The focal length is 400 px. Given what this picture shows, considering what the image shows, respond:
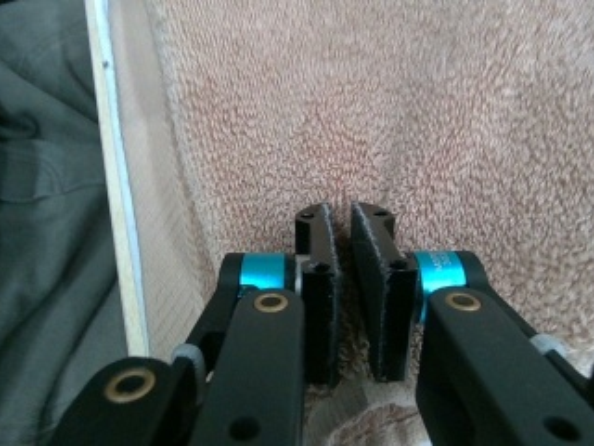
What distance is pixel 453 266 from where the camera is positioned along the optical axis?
8.3 centimetres

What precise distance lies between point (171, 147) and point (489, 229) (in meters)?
0.110

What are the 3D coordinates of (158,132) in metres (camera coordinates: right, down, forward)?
(-0.052, -0.034, 0.152)

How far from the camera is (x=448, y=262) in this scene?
84 millimetres

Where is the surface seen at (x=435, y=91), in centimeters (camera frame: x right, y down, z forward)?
(4.9, -4.7, 14.3)

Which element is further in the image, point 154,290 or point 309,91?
point 309,91

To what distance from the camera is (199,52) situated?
0.162 metres

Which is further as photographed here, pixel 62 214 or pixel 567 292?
pixel 62 214

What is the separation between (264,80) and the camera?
6.16 inches

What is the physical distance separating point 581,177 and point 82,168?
0.818 feet

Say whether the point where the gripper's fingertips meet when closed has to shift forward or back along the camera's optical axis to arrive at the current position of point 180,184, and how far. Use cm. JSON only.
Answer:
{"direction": "forward", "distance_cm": 2.7}

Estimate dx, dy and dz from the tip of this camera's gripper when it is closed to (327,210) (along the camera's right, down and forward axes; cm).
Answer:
(-0.1, -1.0, -0.4)

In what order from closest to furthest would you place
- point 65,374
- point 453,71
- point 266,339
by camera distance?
point 266,339 → point 453,71 → point 65,374

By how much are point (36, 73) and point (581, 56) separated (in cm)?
30.2

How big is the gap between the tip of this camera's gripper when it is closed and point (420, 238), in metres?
0.028

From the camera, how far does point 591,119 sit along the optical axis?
0.412 feet

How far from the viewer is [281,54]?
16.1 centimetres

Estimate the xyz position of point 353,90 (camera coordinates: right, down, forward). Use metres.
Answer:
(0.021, -0.050, 0.150)

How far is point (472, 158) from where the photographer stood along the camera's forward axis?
0.416ft

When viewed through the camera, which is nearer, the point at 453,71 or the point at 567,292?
the point at 567,292

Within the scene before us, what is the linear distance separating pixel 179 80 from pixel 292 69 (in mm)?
45

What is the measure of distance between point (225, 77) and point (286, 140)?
4.0 centimetres

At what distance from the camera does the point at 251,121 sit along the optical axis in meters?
0.146

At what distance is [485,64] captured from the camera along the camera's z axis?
14.4cm

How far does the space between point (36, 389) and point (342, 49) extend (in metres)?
0.209

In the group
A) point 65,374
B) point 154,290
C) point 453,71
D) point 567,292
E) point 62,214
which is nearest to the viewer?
point 567,292

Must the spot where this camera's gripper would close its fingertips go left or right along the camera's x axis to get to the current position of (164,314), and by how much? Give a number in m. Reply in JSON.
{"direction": "left", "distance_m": 0.048}
